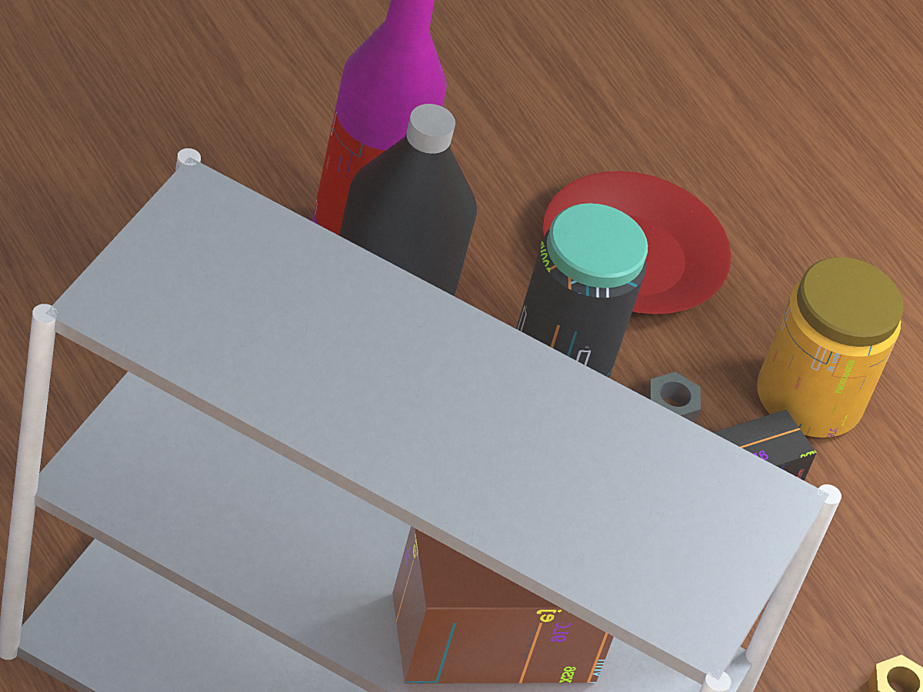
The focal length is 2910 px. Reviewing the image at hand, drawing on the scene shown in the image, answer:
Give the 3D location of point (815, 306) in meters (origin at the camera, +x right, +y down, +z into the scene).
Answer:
(0.259, -0.029, 2.128)

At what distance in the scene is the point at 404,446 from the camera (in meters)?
1.680

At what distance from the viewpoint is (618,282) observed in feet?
6.820

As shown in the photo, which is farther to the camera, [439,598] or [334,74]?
[334,74]

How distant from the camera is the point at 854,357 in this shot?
2131 mm

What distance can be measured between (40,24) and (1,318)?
316 millimetres

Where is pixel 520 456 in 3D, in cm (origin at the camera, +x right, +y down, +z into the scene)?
(3.4, 6.4, 169.0)

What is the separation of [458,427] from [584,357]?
44.7 cm

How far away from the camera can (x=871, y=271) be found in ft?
7.092

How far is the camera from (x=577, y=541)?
5.436 ft

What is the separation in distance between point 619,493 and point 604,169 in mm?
708

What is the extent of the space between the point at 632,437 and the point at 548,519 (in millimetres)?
85

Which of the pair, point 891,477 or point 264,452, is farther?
point 891,477

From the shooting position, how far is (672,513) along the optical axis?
1683 millimetres

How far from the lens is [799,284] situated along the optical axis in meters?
2.156

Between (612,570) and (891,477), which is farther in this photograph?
(891,477)

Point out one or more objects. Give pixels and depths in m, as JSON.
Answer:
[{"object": "jar", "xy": [585, 284], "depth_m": 2.077}]

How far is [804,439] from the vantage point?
2.153m
